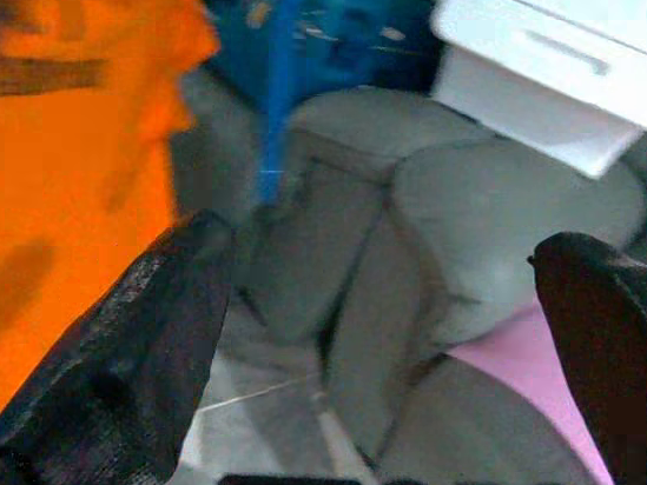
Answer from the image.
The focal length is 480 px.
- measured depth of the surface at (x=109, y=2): 31 centimeters
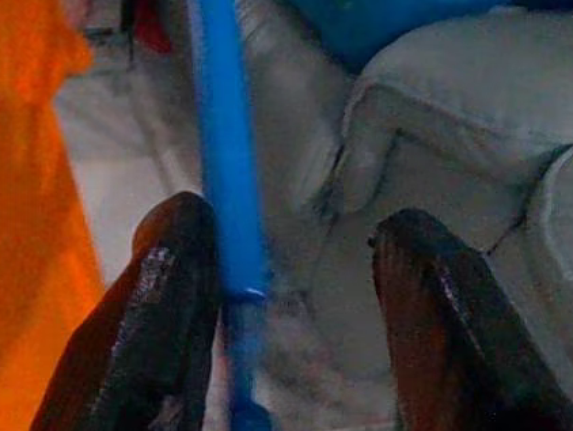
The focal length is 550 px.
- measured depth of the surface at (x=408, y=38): 55 centimeters
